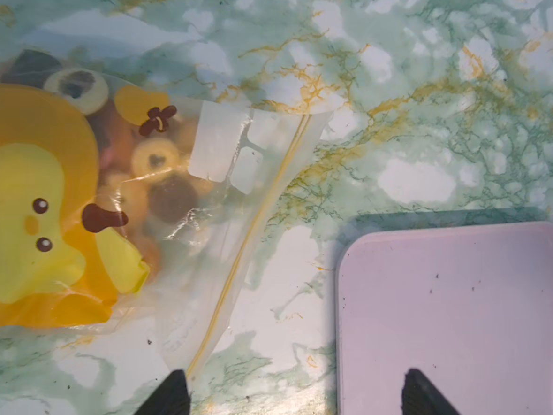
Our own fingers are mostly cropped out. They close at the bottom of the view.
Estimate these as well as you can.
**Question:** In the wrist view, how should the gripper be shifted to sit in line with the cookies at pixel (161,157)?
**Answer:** Left: 3.1 inches, up: 1.0 inches.

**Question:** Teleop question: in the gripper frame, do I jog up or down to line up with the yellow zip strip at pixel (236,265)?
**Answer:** Down.

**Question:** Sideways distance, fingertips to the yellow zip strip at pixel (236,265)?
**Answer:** Left: 1.6 inches.

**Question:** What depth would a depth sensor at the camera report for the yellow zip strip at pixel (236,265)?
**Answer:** 9.6 inches.

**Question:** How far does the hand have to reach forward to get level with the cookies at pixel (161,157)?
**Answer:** 4.9 inches.

